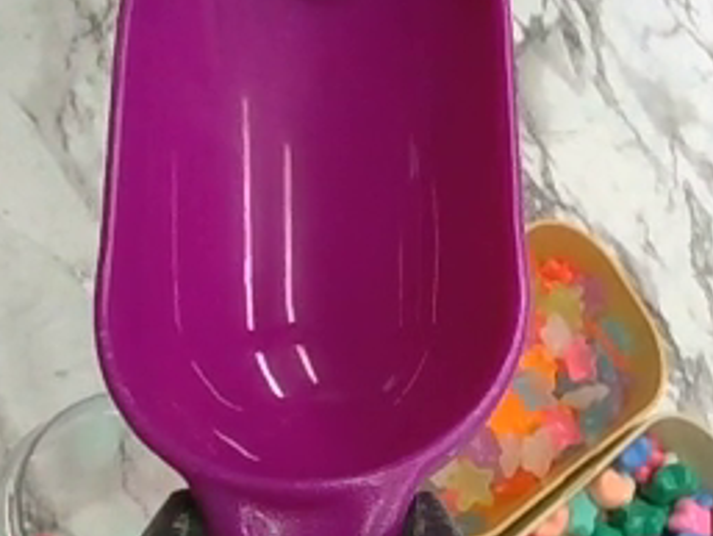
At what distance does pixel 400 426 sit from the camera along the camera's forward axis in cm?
13.6

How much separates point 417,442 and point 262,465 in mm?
19

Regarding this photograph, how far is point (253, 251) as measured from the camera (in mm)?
163

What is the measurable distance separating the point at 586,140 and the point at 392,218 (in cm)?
48.6

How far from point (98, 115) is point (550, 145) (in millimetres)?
260

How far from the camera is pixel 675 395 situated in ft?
1.882

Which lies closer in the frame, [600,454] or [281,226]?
[281,226]

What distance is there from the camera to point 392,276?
0.157m

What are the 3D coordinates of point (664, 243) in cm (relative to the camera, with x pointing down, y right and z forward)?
(-1.3, 17.6, 62.4)

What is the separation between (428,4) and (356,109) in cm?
2.0

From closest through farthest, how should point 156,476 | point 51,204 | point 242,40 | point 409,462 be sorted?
1. point 409,462
2. point 242,40
3. point 156,476
4. point 51,204

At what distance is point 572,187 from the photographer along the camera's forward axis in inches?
23.72

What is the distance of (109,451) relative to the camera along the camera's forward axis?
1.298 ft

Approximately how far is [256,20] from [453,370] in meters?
0.070

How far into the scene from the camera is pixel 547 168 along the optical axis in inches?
23.55

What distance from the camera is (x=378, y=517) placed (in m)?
0.124

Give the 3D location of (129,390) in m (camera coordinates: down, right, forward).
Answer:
(0.015, -0.028, 0.134)

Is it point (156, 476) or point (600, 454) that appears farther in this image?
point (600, 454)

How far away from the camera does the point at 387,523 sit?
125mm

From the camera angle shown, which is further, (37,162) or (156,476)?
(37,162)

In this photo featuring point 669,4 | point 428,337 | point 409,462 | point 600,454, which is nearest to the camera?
point 409,462

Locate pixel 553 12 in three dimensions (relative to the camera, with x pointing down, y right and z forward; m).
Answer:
(-0.151, 0.117, 0.663)

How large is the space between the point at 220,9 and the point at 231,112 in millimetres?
17
